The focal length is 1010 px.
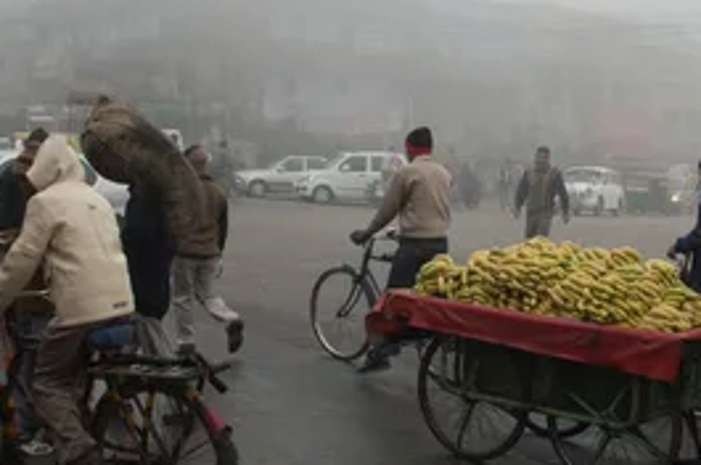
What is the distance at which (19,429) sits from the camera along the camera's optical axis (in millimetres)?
4824

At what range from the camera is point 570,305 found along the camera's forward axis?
5.18 m

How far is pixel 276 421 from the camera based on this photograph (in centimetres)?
648

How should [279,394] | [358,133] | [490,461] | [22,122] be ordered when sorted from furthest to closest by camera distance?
[358,133]
[22,122]
[279,394]
[490,461]

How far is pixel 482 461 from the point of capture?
566 centimetres

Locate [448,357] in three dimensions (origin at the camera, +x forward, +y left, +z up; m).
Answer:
(5.71, -0.55, -0.70)

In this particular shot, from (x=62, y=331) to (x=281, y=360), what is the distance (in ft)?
13.5

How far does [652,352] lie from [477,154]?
4737 cm

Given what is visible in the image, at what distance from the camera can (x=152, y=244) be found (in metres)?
6.11

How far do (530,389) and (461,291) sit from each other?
686mm

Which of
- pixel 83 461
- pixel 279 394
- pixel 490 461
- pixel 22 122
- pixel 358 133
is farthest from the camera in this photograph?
pixel 358 133

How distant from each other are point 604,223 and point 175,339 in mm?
23883

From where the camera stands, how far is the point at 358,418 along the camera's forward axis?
658 cm

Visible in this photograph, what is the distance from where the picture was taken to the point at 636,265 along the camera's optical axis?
5.88 m

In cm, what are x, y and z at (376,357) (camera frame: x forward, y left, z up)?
(795, -21, -98)

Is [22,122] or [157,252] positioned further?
[22,122]

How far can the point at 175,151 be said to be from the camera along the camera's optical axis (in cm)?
579

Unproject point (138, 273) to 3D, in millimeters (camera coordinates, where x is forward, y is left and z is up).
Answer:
(6138, 1255, -241)

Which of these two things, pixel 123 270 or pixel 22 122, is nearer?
pixel 123 270

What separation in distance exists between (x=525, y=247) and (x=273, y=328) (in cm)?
428

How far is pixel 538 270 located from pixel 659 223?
27300mm

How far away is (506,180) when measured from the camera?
36265mm

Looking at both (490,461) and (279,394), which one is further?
(279,394)
